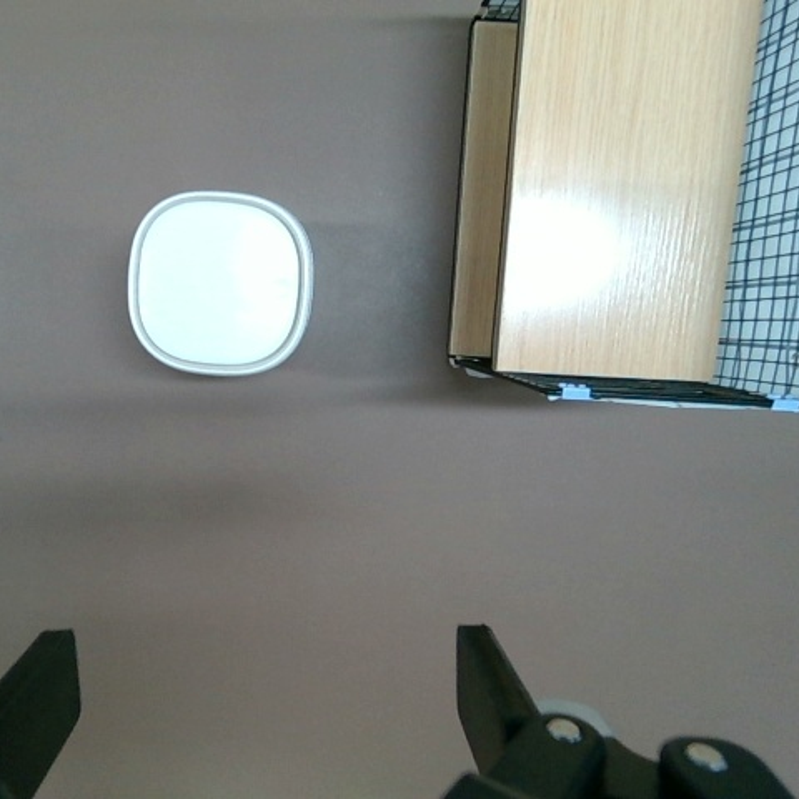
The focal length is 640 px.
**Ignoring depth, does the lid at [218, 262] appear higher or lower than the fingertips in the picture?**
In the picture, the lid at [218, 262] appears higher than the fingertips.

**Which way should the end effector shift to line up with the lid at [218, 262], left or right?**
Pretty sure it's left.

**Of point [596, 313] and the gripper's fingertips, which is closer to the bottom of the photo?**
The gripper's fingertips are nearer the bottom of the photo than point [596, 313].

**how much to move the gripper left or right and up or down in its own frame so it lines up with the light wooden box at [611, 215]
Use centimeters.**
Go 20.9 centimeters right and 14.2 centimeters up.

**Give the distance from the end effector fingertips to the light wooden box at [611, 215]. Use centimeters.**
I'd put it at 39.0 centimeters.

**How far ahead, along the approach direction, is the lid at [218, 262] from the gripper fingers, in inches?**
Around 12.4 inches forward.

